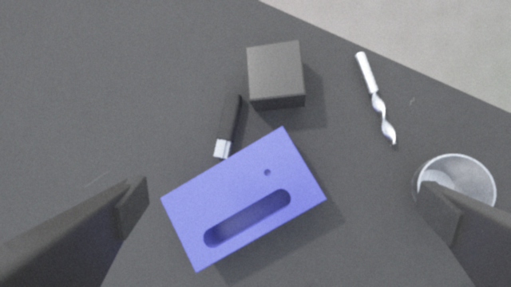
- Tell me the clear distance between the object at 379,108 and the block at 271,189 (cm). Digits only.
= 7
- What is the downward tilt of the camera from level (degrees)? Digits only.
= 79
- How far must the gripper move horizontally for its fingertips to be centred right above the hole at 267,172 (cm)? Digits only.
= 2
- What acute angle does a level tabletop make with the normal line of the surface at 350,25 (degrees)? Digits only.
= 0
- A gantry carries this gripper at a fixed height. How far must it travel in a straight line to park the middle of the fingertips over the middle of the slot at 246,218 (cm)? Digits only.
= 4
